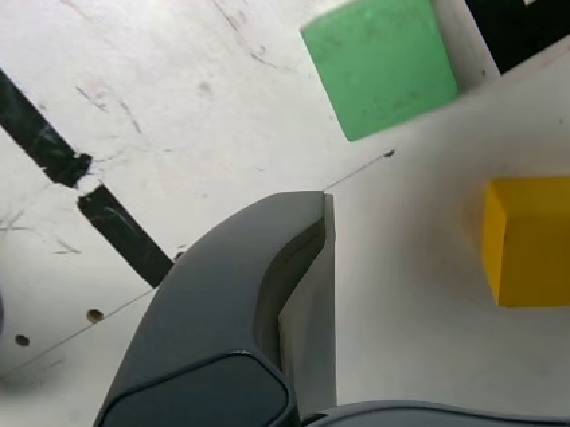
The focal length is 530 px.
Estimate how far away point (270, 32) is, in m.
0.205
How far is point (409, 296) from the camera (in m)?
0.259
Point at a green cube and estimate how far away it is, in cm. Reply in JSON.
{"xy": [377, 49], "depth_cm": 16.8}
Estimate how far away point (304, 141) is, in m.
0.225
